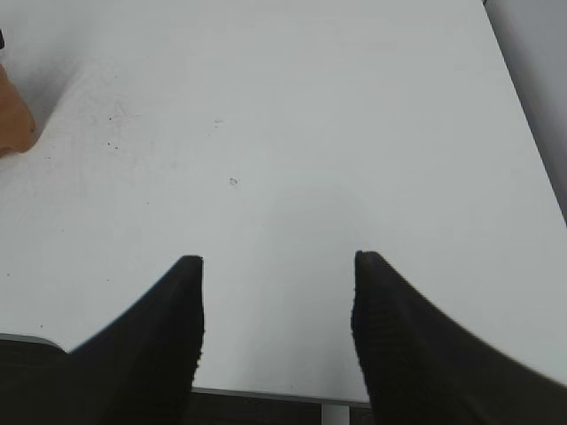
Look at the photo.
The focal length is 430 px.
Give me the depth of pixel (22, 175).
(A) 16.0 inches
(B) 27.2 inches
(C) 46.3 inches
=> (A) 16.0 inches
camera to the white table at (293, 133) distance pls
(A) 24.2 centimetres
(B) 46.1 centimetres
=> (B) 46.1 centimetres
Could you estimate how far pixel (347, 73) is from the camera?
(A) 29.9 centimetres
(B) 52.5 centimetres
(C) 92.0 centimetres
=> (B) 52.5 centimetres
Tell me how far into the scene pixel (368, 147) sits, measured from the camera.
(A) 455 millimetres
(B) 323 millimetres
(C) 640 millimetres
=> (A) 455 millimetres
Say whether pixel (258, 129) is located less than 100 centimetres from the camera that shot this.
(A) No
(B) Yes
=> (B) Yes
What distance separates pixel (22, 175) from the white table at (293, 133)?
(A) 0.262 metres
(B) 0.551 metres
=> (A) 0.262 metres
